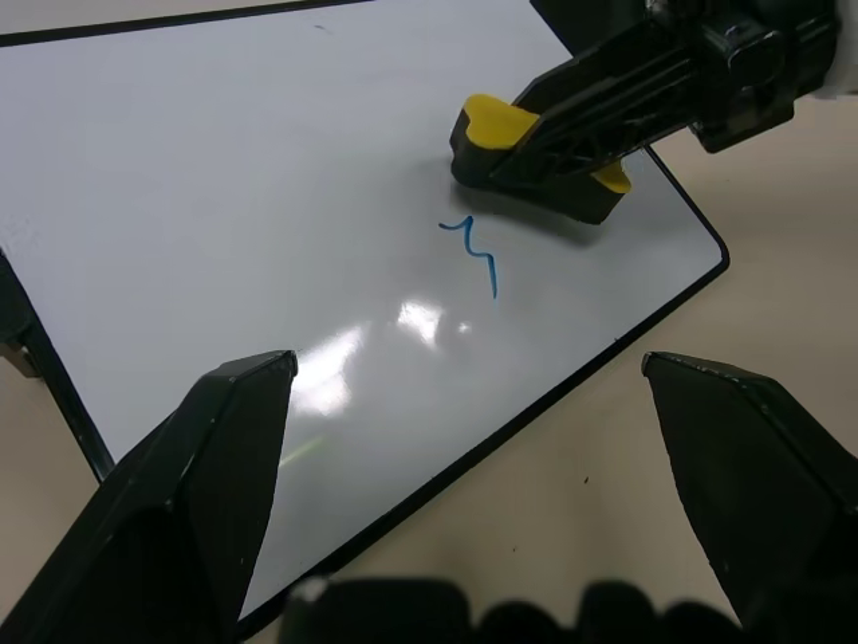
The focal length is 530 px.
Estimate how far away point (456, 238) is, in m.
0.21
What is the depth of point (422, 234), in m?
0.20
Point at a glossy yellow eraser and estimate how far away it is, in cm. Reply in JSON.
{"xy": [499, 126], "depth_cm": 19.0}
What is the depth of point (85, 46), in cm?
18.3
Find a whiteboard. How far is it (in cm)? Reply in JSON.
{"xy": [241, 203], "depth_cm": 18.0}
